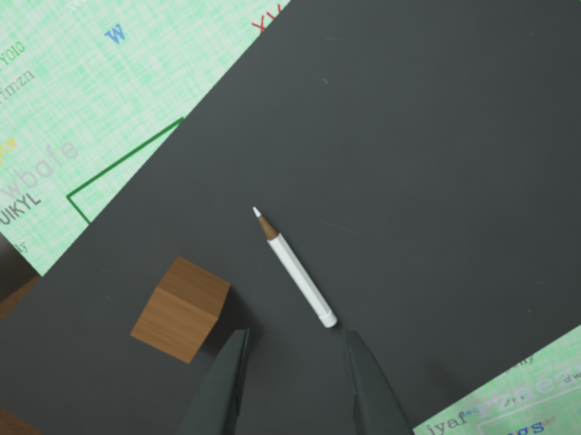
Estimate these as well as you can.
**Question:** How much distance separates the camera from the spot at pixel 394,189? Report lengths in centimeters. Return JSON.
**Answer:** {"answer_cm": 24.4}

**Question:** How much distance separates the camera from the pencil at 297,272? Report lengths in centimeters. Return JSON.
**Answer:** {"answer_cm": 25.7}

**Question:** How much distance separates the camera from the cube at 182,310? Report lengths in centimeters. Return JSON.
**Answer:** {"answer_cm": 23.2}

